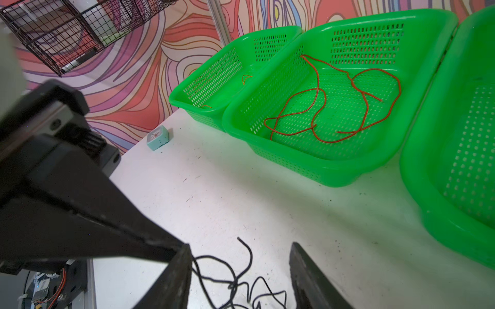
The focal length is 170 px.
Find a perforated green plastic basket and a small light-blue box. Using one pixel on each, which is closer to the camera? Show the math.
Perforated green plastic basket: at (397, 42), depth ≈ 34.5 cm
Small light-blue box: at (157, 139), depth ≈ 52.4 cm
Compare the depths: 34.5 < 52.4
Closer: perforated green plastic basket
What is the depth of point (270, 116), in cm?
40.5
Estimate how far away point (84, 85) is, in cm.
53.3
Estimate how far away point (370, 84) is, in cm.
36.6
